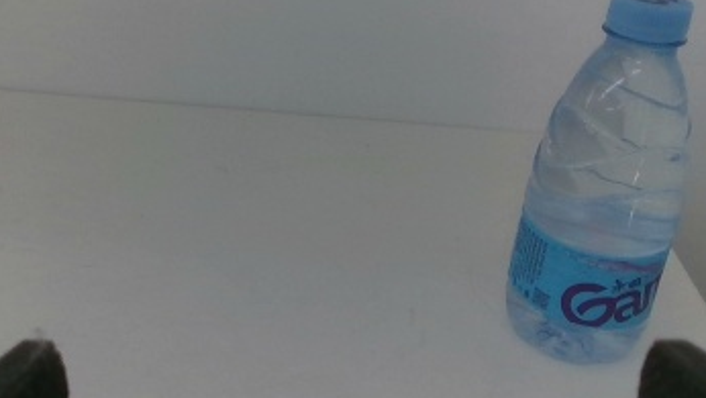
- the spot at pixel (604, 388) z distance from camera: 41.8 cm.
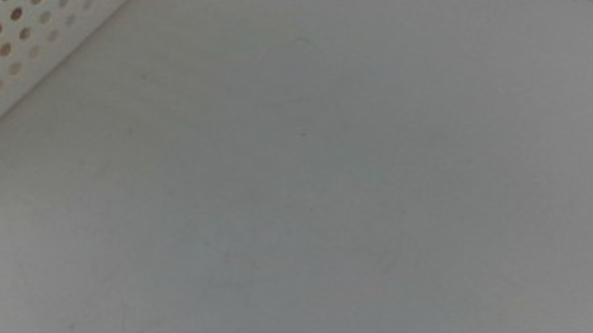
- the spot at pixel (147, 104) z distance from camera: 58.4 cm.
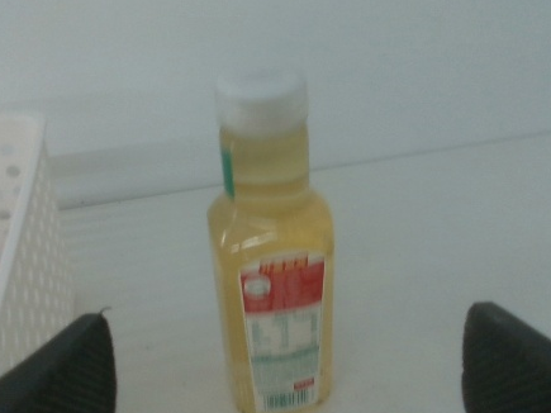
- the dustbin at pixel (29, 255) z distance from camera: 28.1 cm.
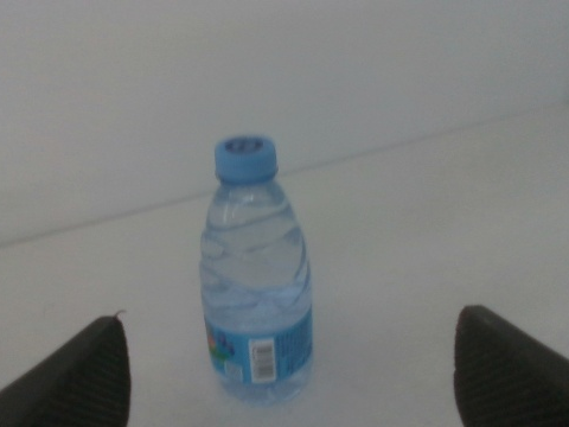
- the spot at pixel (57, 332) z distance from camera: 39.8 cm.
